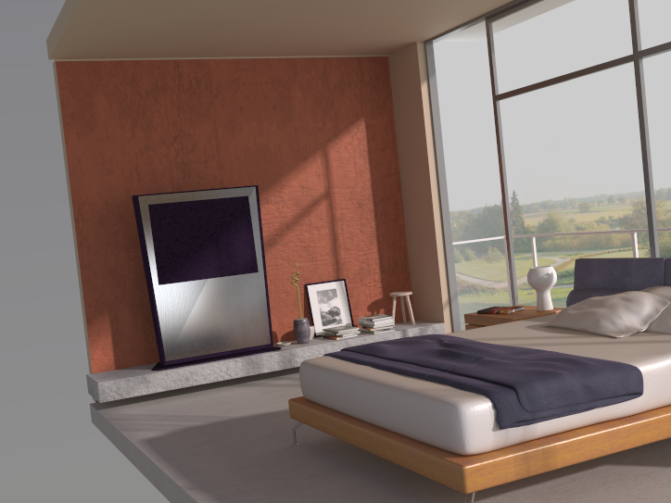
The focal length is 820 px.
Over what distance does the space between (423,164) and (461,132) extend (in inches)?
668

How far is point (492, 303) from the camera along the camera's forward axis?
25.1 meters

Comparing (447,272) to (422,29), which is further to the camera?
(447,272)

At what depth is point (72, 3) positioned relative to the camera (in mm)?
6014

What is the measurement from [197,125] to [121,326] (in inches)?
81.5

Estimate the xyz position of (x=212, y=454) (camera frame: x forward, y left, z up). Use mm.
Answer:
(5338, 804, -1329)

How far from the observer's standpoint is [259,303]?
25.4 feet

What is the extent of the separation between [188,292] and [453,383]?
3.93 m

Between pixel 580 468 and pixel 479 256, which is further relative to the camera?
pixel 479 256

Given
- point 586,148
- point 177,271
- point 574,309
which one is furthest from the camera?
point 586,148

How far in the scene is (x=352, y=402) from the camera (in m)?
4.59

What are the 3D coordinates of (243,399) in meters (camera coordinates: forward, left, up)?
(6.98, 0.79, -1.27)

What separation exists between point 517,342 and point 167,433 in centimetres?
265

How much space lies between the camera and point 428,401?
3.90m

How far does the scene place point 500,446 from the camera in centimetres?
378

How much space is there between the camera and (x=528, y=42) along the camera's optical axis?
24468mm

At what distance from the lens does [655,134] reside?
938 inches

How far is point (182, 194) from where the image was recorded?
7.50 meters

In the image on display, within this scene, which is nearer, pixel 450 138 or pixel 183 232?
pixel 183 232

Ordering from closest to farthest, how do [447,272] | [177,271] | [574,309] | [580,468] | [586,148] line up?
[580,468] < [574,309] < [177,271] < [447,272] < [586,148]

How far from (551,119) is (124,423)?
66.8 ft

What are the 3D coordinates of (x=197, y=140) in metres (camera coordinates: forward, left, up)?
(7.97, 1.34, 1.08)

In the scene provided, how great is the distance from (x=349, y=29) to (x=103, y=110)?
2396mm
